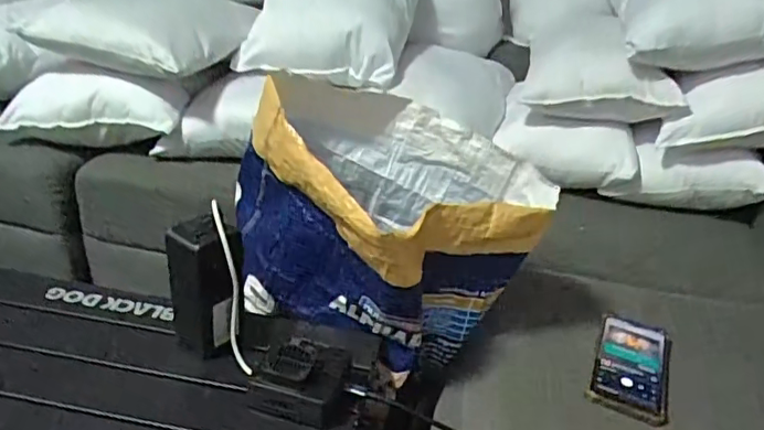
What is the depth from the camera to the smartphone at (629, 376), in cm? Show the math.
Edges: (628, 319), (629, 416)
Actual size across the line of sight ~ 11.0 cm
Apparent size = sqrt((629 - 628)**2 + (416 - 319)**2) = 97 px
Focal length ~ 620 px
Distance from the camera = focal length * actual size / apparent size = 620 * 11.0 / 97 = 70.3 cm
